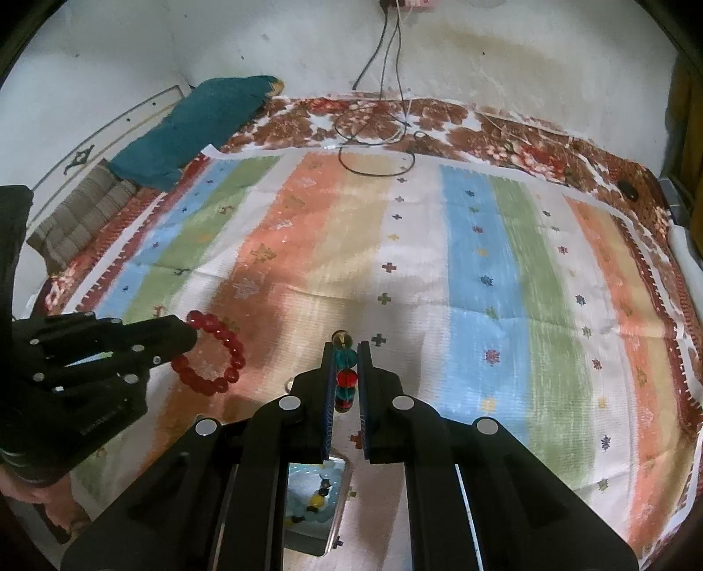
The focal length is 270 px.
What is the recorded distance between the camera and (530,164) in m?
0.57

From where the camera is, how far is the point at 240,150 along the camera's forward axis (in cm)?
66.3

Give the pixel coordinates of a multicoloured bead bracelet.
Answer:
(346,380)

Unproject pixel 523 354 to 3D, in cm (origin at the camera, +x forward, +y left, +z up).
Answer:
(27.6, -21.3, -8.2)

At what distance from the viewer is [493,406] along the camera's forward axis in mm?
245

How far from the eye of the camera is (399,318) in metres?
0.32

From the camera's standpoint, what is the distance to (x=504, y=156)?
58.9 cm

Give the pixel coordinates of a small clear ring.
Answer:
(289, 385)

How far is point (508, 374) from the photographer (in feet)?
0.87

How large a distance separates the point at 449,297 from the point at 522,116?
809 millimetres

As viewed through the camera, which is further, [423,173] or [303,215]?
[423,173]

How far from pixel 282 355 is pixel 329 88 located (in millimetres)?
926

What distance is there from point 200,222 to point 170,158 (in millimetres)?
356

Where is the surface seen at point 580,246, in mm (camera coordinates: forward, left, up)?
(391, -461, 84)

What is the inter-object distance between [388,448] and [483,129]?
856 millimetres

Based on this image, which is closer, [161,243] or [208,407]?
[208,407]

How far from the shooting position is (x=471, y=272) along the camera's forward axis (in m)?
0.36

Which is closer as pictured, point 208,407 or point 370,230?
point 208,407

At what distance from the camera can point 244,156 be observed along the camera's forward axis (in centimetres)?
63.5
